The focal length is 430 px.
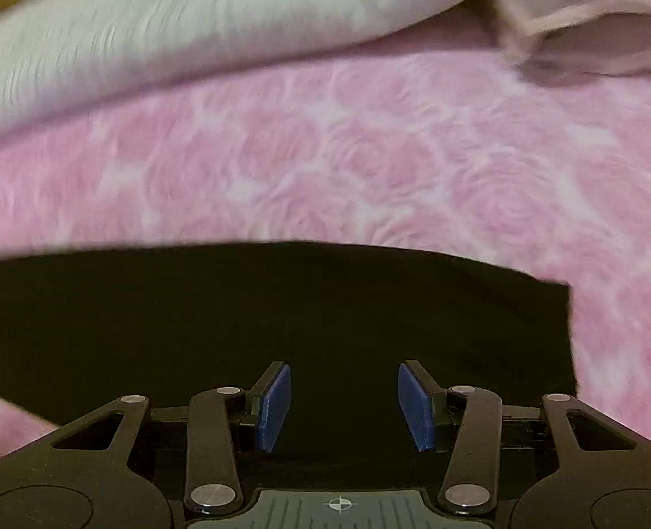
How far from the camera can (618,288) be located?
1.139ft

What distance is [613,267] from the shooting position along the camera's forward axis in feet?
1.183

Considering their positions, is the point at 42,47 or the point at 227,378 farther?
the point at 42,47

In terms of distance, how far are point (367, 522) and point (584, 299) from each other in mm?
377

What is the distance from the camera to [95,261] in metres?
0.441

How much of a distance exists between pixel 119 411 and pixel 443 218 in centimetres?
38.3

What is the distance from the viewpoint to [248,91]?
0.573m

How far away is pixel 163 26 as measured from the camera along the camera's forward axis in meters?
0.553

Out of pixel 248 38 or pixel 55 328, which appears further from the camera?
pixel 248 38

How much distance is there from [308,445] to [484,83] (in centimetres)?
51.0

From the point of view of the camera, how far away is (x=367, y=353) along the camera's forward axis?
0.345 m

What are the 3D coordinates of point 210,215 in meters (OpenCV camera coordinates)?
(-0.126, -0.054, 0.460)

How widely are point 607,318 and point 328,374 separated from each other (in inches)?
10.15

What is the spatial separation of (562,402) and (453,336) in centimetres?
26.7

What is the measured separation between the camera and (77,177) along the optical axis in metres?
0.530

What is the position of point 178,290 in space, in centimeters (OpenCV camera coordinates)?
(-14.5, 2.5, 40.7)

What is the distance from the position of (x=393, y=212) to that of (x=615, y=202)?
259mm

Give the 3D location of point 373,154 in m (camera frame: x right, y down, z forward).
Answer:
(0.054, -0.126, 0.480)

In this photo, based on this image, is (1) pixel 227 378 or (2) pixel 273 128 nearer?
(1) pixel 227 378

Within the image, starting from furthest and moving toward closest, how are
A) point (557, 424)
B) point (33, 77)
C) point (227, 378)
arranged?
point (33, 77) → point (227, 378) → point (557, 424)

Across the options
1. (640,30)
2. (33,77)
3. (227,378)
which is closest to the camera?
(227,378)

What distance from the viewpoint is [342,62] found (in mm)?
586

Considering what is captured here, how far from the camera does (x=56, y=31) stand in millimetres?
616
